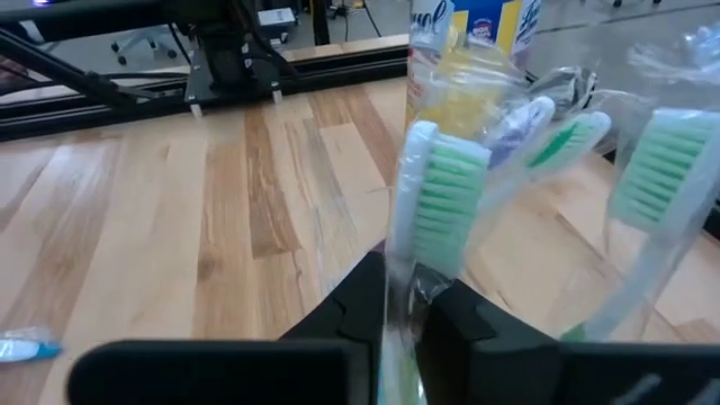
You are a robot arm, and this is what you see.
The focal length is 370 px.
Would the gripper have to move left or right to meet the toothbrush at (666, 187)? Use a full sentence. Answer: In the photo, the toothbrush at (666, 187) is found to the right of the gripper.
